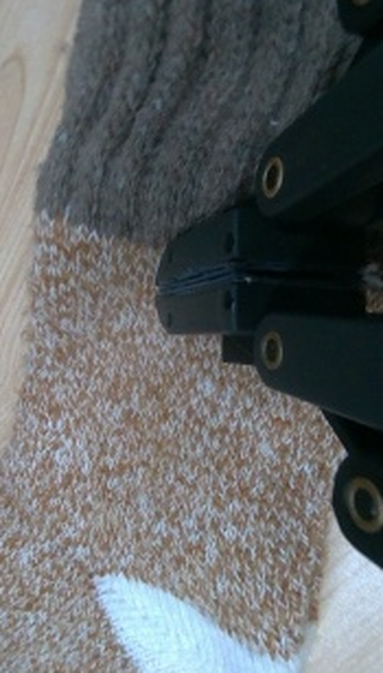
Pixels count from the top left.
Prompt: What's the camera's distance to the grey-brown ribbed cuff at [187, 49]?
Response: 10.4cm

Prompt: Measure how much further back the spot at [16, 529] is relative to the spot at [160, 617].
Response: 2.3cm

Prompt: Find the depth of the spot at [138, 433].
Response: 12.8cm

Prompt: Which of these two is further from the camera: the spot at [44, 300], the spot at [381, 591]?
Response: the spot at [44, 300]

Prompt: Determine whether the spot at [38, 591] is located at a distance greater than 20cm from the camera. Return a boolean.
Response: false

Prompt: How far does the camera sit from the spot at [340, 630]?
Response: 12.3cm

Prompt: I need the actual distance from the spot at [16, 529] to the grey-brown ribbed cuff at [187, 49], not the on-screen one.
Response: 15.1cm

